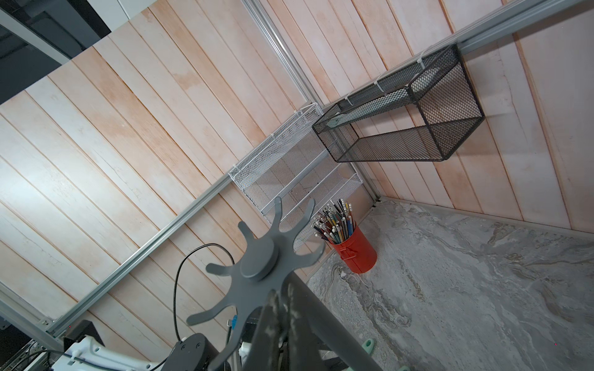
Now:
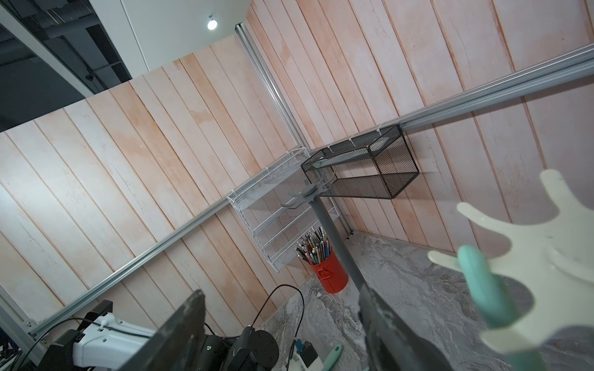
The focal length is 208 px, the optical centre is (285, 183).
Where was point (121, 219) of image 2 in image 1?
[117, 210]
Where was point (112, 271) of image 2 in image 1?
[118, 264]
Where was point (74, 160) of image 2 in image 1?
[51, 151]
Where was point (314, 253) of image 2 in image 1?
[334, 232]
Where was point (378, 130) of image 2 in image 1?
[419, 60]
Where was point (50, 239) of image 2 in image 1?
[47, 238]
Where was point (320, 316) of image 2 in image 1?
[346, 300]
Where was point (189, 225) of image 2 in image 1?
[191, 209]
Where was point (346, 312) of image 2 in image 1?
[376, 297]
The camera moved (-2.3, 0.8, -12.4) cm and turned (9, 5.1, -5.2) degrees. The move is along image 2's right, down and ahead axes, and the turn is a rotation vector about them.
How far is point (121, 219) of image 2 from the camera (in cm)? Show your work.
Same point in image 1: (117, 210)
Lens distortion: small
With the camera's turn undone = (117, 210) rotated by (-9, -5.1, 5.2) degrees = (75, 230)
Shift in x = 75 - 121 = -46 px
Pixels from centre = 75 - 285 = -210 px
Depth = (focal length × move right - pixels from centre × move ahead) / shift = (208 × (-2.3) - (-210) × (-12.4)) / (-46) = (-478.4 - 2604) / (-46) = -3082.4 / (-46) = 67.0 cm
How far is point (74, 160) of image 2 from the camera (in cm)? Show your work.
Same point in image 1: (51, 151)
Lens distortion: small
With the camera's turn undone = (51, 151) rotated by (-9, -5.1, 5.2) degrees = (13, 158)
Shift in x = 13 - 74 = -61 px
Pixels from centre = 13 - 285 = -272 px
Depth = (focal length × move right - pixels from centre × move ahead) / shift = (208 × (-2.3) - (-272) × (-12.4)) / (-61) = (-478.4 - 3372.8) / (-61) = -3851.2 / (-61) = 63.1 cm
